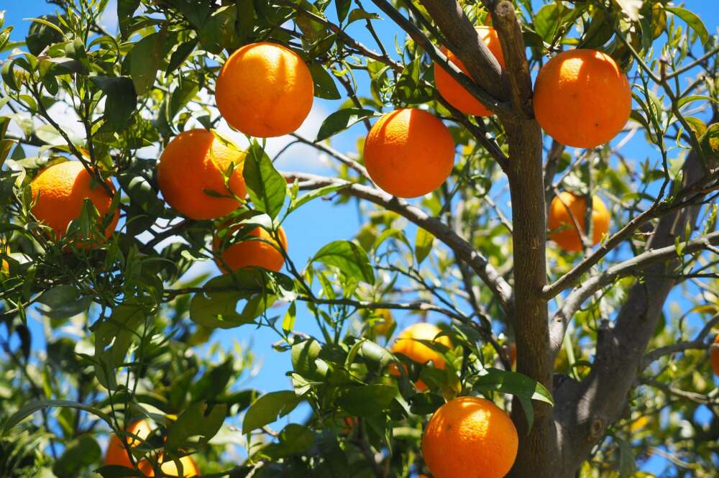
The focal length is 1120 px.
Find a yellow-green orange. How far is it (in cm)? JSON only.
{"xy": [419, 348], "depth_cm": 117.8}
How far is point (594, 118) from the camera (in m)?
0.833
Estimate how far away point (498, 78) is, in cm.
86.4
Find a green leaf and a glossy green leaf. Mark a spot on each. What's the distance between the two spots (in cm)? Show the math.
Green leaf: pixel (115, 341), depth ≈ 95.7 cm
Glossy green leaf: pixel (264, 182), depth ≈ 92.2 cm
Offset across the image ≈ 18.7 cm
Depth offset = 95.7 - 92.2 = 3.5 cm
Total distance = √(offset across the image² + depth offset²) = √(18.7² + 3.5²) = 19.0 cm
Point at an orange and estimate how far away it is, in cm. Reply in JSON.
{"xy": [264, 90], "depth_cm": 85.4}
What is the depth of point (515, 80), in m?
0.842
